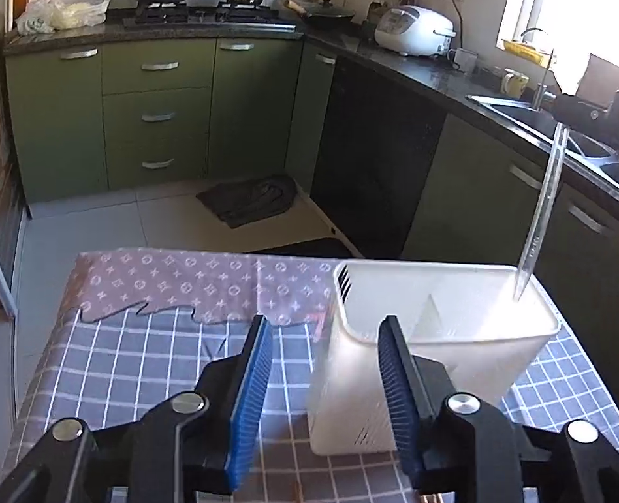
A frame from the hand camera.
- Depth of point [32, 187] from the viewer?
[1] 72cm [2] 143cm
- [2] 143cm
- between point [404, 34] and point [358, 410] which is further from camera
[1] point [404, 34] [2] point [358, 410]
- [1] point [404, 34]
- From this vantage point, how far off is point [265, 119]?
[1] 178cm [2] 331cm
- [1] 178cm
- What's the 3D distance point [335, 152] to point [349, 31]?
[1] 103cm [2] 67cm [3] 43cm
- [2] 67cm
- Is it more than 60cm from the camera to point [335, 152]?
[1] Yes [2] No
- [1] Yes
